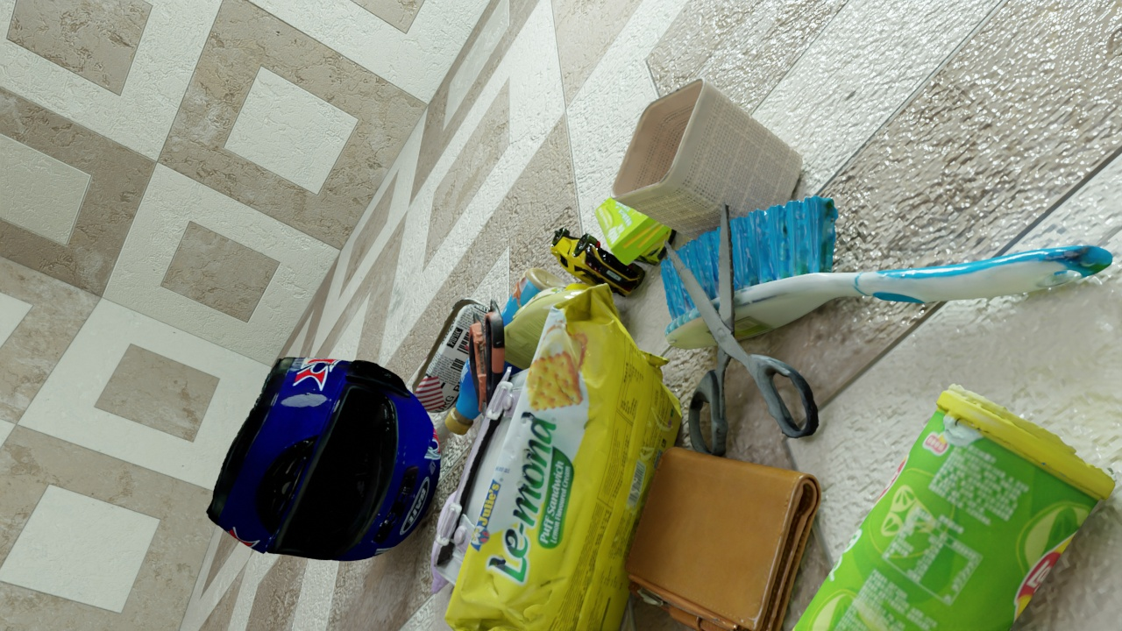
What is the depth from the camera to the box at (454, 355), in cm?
107.1
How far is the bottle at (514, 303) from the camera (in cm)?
91.9
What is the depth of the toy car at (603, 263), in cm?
80.9
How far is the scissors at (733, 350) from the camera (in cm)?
53.5
